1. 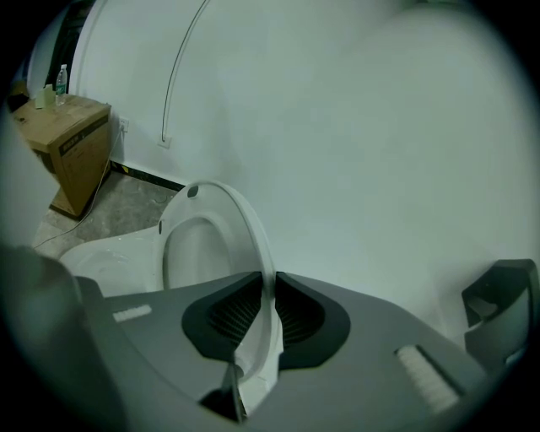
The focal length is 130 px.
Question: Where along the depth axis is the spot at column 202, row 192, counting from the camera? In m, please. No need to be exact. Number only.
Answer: 0.17

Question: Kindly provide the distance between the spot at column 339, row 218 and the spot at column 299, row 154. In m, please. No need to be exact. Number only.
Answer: 0.30

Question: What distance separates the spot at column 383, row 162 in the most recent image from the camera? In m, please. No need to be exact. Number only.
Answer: 0.22

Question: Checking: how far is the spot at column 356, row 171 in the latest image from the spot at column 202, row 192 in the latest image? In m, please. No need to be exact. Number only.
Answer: 0.33

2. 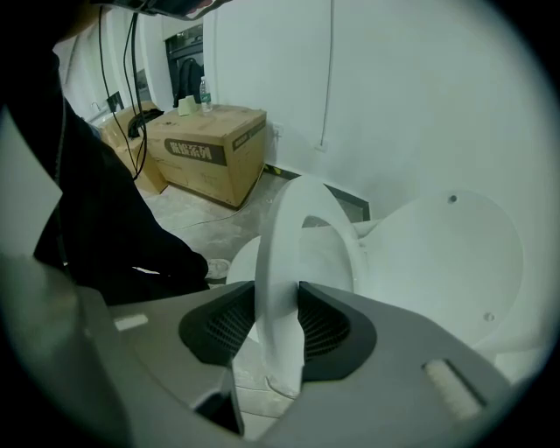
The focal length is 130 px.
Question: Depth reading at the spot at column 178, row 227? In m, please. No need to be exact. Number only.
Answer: 0.77

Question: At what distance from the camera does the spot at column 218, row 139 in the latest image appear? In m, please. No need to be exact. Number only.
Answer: 0.46

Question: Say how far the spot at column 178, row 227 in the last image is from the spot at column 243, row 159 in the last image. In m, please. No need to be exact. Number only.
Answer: 0.63

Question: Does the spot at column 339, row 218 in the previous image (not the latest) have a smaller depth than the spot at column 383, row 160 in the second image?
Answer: yep

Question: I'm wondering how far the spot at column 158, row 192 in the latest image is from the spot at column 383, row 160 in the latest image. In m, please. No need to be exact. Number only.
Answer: 1.72

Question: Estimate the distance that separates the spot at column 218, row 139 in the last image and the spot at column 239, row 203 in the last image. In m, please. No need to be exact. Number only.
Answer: 0.46

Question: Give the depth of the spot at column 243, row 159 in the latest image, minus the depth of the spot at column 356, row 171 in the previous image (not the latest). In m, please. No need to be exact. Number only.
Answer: 0.40

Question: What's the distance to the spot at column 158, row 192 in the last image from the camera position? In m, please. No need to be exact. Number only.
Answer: 0.85

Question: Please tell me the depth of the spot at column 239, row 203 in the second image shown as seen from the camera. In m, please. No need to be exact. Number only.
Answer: 0.86

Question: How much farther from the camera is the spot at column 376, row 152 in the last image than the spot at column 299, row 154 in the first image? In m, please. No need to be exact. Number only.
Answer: 0.25

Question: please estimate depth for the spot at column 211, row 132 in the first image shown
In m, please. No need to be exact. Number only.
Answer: 0.67

